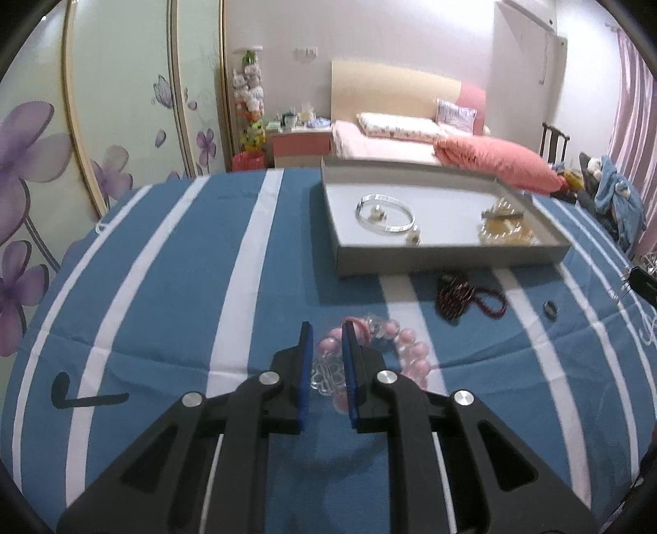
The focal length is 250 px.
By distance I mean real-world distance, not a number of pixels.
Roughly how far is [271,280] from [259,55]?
7.094ft

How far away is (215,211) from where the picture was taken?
297 millimetres

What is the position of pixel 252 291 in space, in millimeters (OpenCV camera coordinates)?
(-63, 20, 203)

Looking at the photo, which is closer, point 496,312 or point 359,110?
point 496,312

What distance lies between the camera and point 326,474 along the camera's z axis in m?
0.106

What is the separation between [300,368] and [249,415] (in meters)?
0.028

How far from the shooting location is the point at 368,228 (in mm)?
268

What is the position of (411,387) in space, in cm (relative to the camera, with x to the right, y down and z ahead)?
(2.6, 3.8, 7.0)

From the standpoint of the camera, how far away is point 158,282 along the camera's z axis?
205mm

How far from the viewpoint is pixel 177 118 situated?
1024 millimetres

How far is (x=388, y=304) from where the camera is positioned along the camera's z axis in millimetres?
196

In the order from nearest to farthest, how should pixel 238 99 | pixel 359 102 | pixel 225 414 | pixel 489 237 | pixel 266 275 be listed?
1. pixel 225 414
2. pixel 266 275
3. pixel 489 237
4. pixel 238 99
5. pixel 359 102

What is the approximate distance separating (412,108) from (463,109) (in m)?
0.487

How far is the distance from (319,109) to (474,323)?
2.143 meters

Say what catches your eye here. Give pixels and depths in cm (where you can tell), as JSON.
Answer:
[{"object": "blue cloth", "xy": [185, 288], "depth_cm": 20.1}, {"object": "pink bead bracelet", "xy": [405, 349]}]

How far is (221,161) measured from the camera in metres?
1.769

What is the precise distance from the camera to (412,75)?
1566 millimetres
